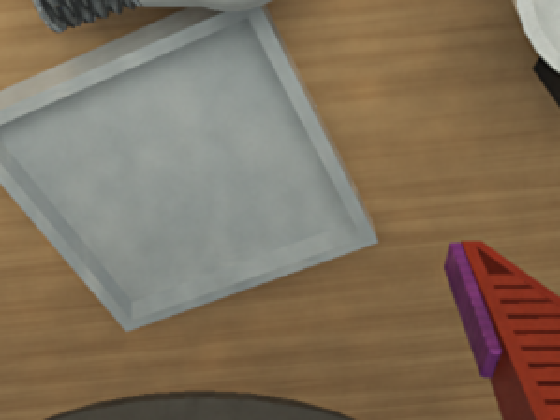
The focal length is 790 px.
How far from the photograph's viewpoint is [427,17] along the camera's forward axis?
0.818ft

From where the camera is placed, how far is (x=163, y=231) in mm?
297

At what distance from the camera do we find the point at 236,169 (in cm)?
28.0

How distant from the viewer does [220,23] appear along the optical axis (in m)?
0.228

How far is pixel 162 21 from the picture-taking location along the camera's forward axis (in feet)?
0.778

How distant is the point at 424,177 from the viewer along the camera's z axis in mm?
296
